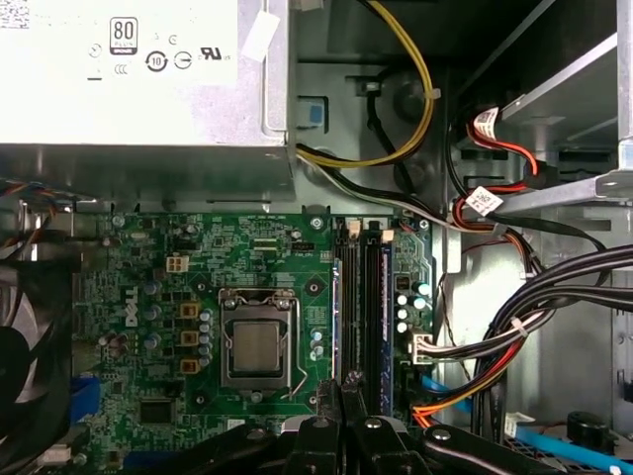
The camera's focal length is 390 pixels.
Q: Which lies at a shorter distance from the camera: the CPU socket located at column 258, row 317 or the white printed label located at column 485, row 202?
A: The white printed label, it seems.
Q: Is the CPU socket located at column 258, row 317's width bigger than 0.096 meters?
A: No
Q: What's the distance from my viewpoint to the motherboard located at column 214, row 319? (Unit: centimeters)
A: I'd say 26.0 centimeters.
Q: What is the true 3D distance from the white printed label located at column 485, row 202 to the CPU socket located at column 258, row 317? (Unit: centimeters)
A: That's roughly 15.3 centimeters.
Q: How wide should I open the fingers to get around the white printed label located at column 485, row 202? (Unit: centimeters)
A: Looks like 1.4 centimeters.
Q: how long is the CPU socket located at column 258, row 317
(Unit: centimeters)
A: around 6.6 centimeters
